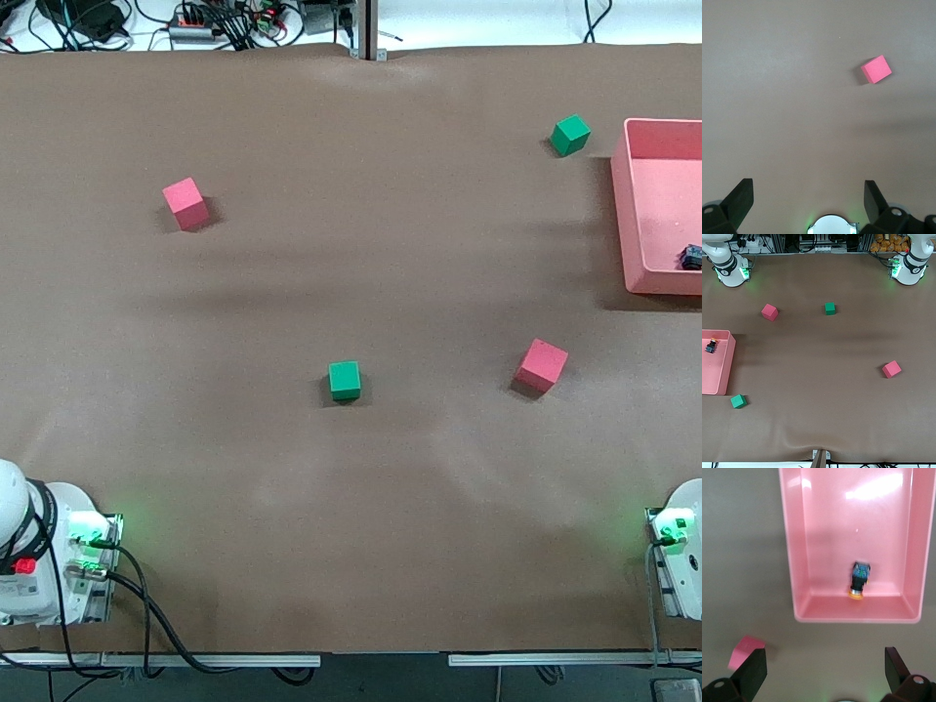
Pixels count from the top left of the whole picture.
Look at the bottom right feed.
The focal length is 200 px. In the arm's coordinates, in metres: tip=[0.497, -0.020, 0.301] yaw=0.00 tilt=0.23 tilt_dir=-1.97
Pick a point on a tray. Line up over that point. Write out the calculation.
Tray: at (853, 530)
Going straight down, the gripper lands at: (845, 559)
Gap right in the picture ≈ 0.018 m
Gap up in the picture ≈ 0.066 m
Picture right, in the arm's axes = (cos(yaw), sin(yaw)) = (cos(0.00), sin(0.00)) = (1.000, 0.000)
Picture up, in the arm's axes = (-sin(yaw), cos(yaw)) = (0.000, 1.000)
Move = gap right × picture right + gap up × picture up = 0.018 × (1.000, 0.000) + 0.066 × (0.000, 1.000) = (0.018, 0.066) m
New position = tip + move = (0.497, -0.020) + (0.018, 0.066) = (0.515, 0.046) m
Length of the move = √(0.018² + 0.066²) = 0.068 m
Lined up already (within 0.02 m)? 0.068 ≥ 0.02, so no
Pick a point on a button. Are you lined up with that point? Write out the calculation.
Button: at (860, 579)
Going straight down, the gripper lands at: (845, 559)
Gap right in the picture ≈ 0.034 m
Gap up in the picture ≈ -0.035 m
Picture right, in the arm's axes = (cos(yaw), sin(yaw)) = (cos(0.00), sin(0.00)) = (1.000, 0.000)
Picture up, in the arm's axes = (-sin(yaw), cos(yaw)) = (0.000, 1.000)
Move = gap right × picture right + gap up × picture up = 0.034 × (1.000, 0.000) + (-0.035) × (0.000, 1.000) = (0.034, -0.035) m
New position = tip + move = (0.497, -0.020) + (0.034, -0.035) = (0.531, -0.055) m
Length of the move = √(0.034² + (-0.035)²) = 0.049 m
Lined up (within 0.02 m)? 0.049 ≥ 0.02, so no
